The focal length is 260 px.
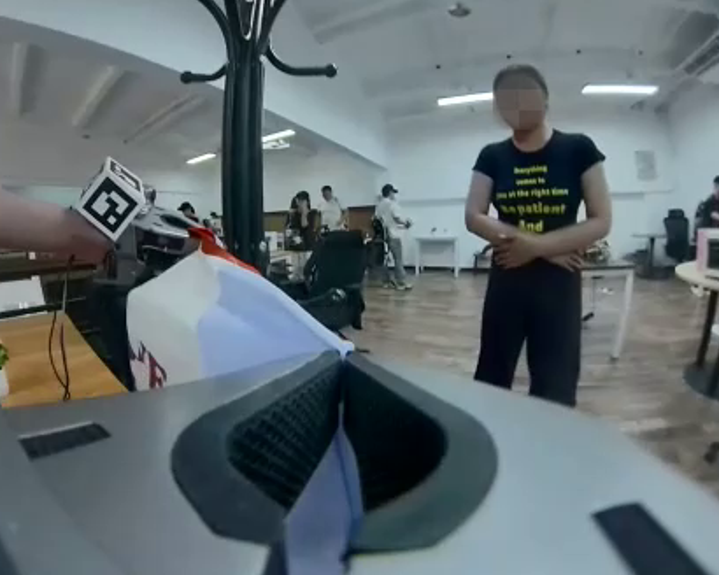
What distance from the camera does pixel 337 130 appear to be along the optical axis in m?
2.939

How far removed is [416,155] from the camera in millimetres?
4560

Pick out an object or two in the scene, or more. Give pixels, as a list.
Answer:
- T-shirt (207, 307)

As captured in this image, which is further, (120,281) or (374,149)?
(374,149)

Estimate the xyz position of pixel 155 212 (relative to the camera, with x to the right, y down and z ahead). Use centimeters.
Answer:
(-29.6, -9.5, 31.1)

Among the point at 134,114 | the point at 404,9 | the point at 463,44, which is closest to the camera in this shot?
the point at 404,9

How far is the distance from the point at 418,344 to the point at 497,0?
3575mm

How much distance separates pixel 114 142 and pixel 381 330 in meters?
6.535

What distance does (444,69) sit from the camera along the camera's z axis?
2.943m

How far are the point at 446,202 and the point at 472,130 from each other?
1422mm

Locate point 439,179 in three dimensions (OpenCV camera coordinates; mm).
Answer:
(1525, -1963, 4567)

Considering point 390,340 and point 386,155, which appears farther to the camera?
point 386,155

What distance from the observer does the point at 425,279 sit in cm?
466.6

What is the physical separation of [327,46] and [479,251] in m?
4.153

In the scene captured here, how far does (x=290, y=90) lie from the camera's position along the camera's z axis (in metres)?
2.056

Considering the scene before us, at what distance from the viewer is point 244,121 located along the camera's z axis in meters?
0.254

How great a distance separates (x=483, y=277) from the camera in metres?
4.504

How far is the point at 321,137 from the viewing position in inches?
107.11
